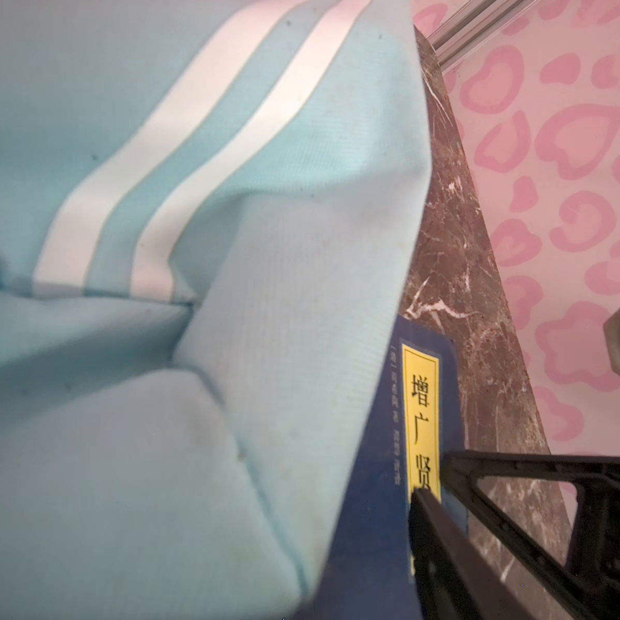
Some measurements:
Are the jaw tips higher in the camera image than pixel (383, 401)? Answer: no
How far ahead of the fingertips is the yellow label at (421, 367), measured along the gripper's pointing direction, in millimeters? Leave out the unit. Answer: 93
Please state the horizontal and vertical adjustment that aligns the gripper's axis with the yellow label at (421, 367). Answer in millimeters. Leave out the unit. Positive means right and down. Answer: (60, 23)
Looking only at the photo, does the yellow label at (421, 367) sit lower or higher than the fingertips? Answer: higher
